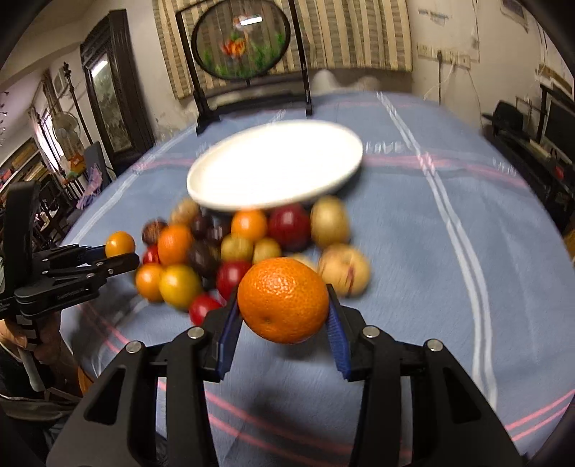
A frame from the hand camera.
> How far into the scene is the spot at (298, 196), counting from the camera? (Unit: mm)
213mm
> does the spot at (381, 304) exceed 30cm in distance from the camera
no
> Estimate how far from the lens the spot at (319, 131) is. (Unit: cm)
35.5cm
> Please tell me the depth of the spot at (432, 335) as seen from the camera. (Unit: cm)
12.0cm
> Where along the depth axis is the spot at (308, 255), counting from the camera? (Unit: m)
0.200m
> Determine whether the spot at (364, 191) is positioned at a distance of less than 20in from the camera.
yes
